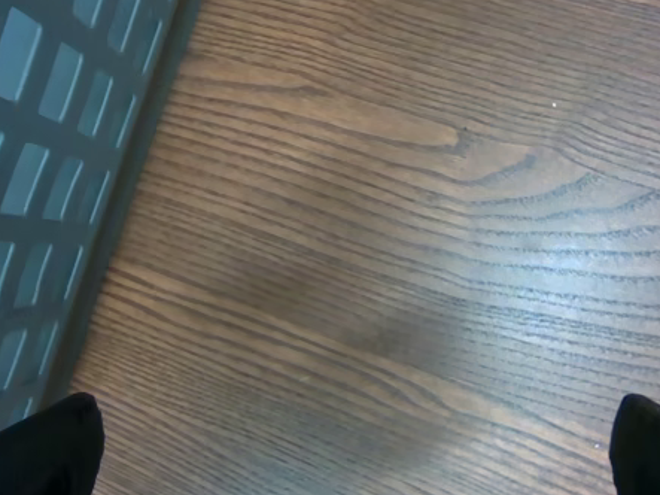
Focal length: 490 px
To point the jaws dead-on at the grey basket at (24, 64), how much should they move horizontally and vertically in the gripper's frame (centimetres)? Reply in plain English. To point right at the grey basket at (24, 64), I need to shift 10.2 cm left and 5.8 cm up.
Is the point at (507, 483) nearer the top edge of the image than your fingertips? No.
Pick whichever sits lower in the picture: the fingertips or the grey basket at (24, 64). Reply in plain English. The fingertips are lower in the picture.
